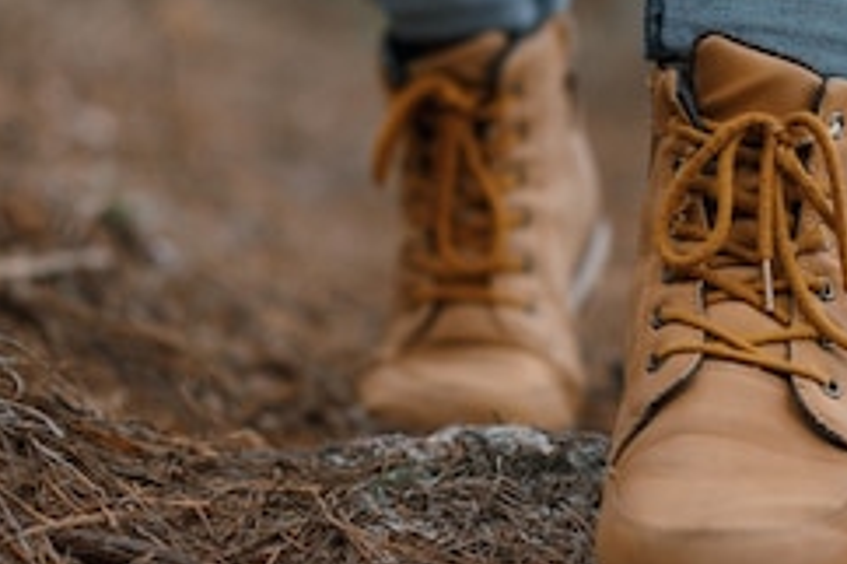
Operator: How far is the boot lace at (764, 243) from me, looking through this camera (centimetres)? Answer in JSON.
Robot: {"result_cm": 79.5}
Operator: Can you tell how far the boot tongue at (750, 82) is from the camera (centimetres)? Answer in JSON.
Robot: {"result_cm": 79.8}
